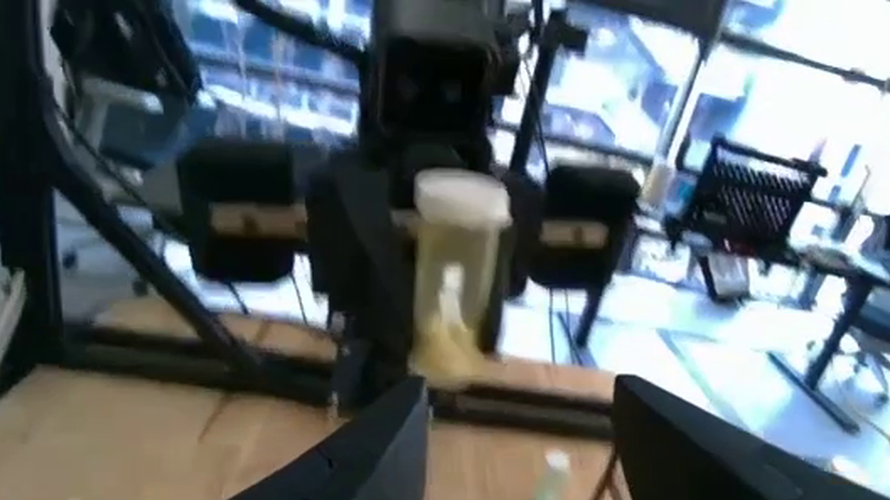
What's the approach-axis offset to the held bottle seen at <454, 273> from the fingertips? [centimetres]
4.4 centimetres
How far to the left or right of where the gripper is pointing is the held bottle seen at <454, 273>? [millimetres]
left 17 millimetres
